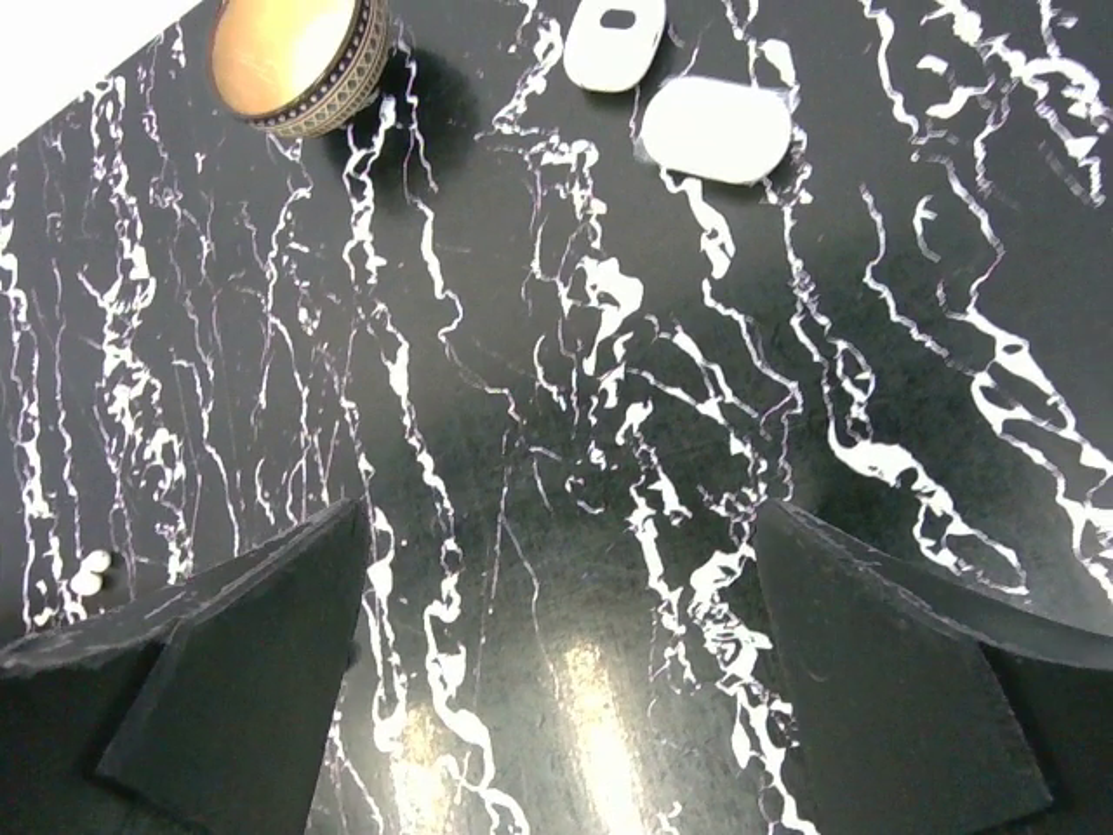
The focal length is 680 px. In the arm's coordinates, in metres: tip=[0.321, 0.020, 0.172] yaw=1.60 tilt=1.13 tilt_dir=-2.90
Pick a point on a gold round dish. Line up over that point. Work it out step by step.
Gold round dish: at (296, 63)
Spot straight below the gripper: (716, 540)
Offset right in the picture ≈ -0.207 m
Offset up in the picture ≈ 0.269 m
Picture right, in the arm's axes = (cos(yaw), sin(yaw)) = (cos(1.60), sin(1.60)) = (-0.029, 1.000)
Picture up, in the arm's axes = (-sin(yaw), cos(yaw)) = (-1.000, -0.029)
Move = offset right × picture right + offset up × picture up = -0.207 × (-0.029, 1.000) + 0.269 × (-1.000, -0.029) = (-0.263, -0.215) m
New position = tip + move = (0.321, 0.020) + (-0.263, -0.215) = (0.058, -0.195) m
Distance to move = √((-0.263)² + (-0.215)²) = 0.340 m
Already lined up (within 0.02 m)? 0.340 ≥ 0.02, so no
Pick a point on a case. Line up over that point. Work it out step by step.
Case: at (719, 129)
Spot straight below the gripper: (716, 540)
Offset right in the picture ≈ 0.018 m
Offset up in the picture ≈ 0.177 m
Picture right, in the arm's axes = (cos(yaw), sin(yaw)) = (cos(1.60), sin(1.60)) = (-0.029, 1.000)
Picture up, in the arm's axes = (-sin(yaw), cos(yaw)) = (-1.000, -0.029)
Move = offset right × picture right + offset up × picture up = 0.018 × (-0.029, 1.000) + 0.177 × (-1.000, -0.029) = (-0.178, 0.013) m
New position = tip + move = (0.321, 0.020) + (-0.178, 0.013) = (0.143, 0.033) m
Distance to move = √((-0.178)² + 0.013²) = 0.178 m
Already lined up (within 0.02 m)? 0.178 ≥ 0.02, so no
